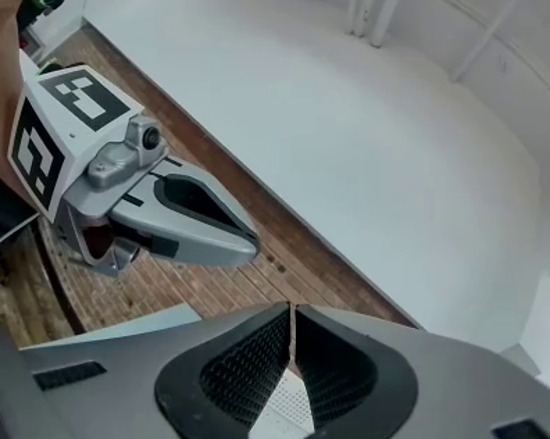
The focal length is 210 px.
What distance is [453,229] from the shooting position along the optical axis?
0.855 m

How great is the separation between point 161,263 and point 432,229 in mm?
1377

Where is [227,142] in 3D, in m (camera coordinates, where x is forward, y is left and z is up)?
(0.999, 0.243, 0.380)

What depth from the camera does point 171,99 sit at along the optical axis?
110.1 centimetres

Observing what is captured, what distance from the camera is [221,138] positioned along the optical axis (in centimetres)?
100.7

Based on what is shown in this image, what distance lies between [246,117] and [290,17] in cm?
107.0

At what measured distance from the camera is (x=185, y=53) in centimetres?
117.4

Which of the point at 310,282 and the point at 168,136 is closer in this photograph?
the point at 310,282

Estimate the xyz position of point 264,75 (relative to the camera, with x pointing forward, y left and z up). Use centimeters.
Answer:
(108.1, 7.4, 84.3)

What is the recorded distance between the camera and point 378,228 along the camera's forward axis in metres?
0.878

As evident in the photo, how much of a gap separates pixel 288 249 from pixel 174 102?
1075 millimetres

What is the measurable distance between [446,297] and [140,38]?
9.168 feet

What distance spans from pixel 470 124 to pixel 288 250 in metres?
1.433

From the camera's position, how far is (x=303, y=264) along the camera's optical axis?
1010 mm

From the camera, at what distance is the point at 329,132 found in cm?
98.1

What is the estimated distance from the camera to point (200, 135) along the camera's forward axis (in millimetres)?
1193

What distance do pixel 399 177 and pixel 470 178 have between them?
0.497 m

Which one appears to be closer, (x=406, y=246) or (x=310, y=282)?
(x=406, y=246)

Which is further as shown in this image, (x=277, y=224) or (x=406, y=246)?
(x=277, y=224)

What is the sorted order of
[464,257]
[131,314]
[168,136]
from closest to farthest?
1. [464,257]
2. [131,314]
3. [168,136]

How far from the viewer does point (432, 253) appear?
33.12 inches

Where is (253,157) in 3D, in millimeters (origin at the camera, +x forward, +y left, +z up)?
(973, 105, 292)

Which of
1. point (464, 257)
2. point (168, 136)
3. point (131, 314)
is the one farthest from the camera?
point (168, 136)
